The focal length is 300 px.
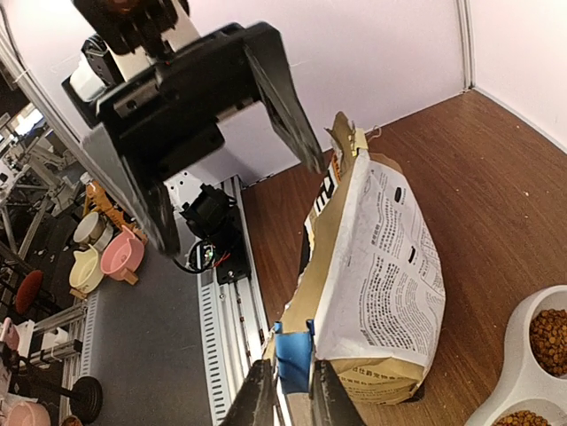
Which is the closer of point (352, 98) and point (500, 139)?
point (500, 139)

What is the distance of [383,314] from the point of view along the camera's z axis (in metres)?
0.237

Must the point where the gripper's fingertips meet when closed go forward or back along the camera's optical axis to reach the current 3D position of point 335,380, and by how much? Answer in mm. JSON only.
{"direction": "back", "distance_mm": 18}

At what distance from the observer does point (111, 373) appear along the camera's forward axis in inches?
19.52

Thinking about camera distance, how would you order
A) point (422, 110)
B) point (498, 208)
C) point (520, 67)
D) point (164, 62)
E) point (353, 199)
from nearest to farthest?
point (164, 62)
point (353, 199)
point (498, 208)
point (520, 67)
point (422, 110)

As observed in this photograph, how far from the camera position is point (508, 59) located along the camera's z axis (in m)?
0.532

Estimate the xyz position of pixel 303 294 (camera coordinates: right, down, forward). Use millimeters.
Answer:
(10, 56, 199)

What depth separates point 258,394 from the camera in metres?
0.068

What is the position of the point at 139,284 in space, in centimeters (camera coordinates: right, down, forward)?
(-35.2, 17.4, 64.1)

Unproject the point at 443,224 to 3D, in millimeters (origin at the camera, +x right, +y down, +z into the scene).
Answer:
(268, 24, 473)

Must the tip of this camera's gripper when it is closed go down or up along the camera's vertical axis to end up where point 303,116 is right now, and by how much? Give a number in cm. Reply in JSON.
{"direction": "up", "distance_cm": 9.7}

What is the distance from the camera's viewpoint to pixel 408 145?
24.77 inches

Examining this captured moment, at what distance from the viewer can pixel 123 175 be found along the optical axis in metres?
0.126

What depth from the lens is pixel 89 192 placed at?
2.277 ft

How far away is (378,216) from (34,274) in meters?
2.262

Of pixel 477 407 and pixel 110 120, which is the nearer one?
pixel 110 120

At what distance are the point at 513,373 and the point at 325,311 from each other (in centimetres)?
29.5

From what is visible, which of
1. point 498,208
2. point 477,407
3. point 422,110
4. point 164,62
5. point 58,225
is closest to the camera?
point 164,62

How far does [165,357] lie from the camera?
48.9 cm

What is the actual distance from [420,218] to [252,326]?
0.322 m

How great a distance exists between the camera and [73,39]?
1.451 feet

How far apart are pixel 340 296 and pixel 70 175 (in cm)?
133.5

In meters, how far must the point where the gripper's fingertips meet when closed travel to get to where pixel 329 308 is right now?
0.096

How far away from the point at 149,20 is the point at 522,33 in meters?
0.741

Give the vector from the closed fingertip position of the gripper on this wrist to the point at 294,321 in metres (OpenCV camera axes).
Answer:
(0.003, 0.016, 0.093)

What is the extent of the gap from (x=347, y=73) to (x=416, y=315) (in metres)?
0.586
